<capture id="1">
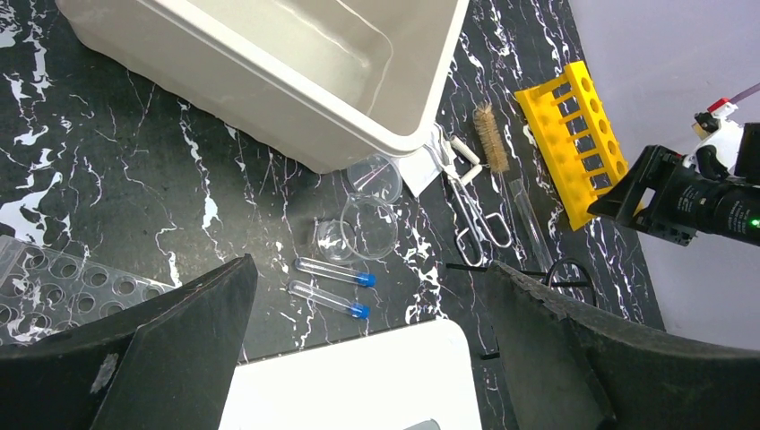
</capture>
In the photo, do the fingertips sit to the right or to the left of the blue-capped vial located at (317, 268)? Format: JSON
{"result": "right"}
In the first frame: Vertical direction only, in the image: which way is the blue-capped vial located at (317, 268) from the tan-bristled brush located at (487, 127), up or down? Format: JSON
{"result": "down"}
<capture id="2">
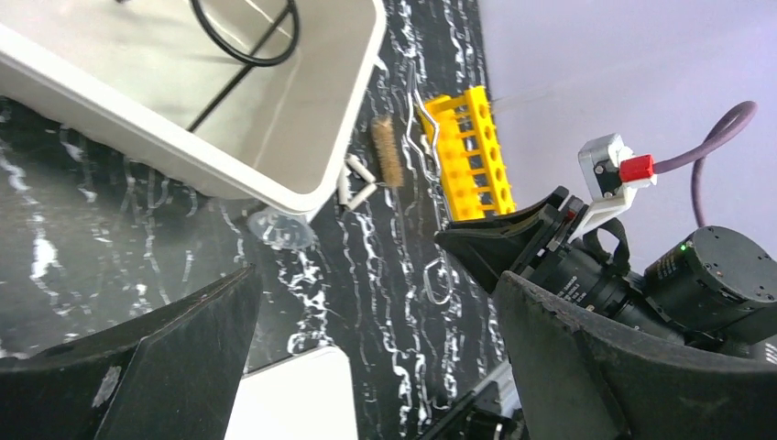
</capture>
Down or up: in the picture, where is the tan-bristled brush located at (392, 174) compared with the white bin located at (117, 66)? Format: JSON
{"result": "down"}
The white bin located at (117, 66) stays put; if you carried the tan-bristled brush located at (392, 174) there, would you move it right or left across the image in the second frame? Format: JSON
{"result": "left"}
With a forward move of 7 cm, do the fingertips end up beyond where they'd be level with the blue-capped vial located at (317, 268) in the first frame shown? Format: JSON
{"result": false}
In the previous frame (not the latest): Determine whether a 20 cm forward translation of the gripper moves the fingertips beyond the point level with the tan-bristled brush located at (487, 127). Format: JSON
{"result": false}
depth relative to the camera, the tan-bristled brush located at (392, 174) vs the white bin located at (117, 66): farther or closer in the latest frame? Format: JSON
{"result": "farther"}
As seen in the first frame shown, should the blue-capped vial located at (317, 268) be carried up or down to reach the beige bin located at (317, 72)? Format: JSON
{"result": "up"}
